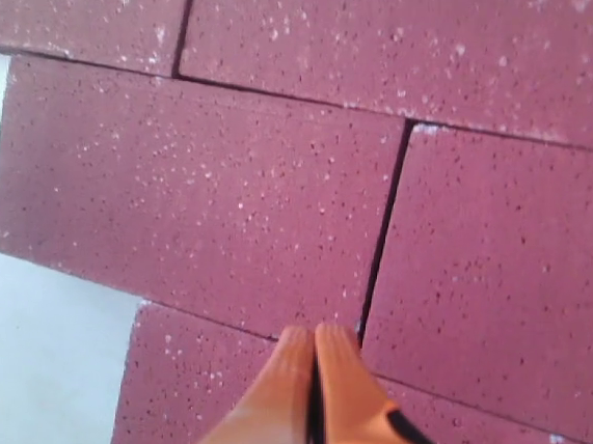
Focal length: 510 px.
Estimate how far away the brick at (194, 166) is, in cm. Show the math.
Physical span ~ 11.6 cm
Edges: (170, 305), (208, 87)
Span in pixels = sqrt((208 - 170)**2 + (305 - 87)**2) = 221 px
Depth = focal length * physical span / span in pixels = 510 * 11.6 / 221 = 26.8 cm
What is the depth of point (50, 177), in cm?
29.6
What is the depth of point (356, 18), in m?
0.24
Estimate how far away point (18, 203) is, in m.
0.30
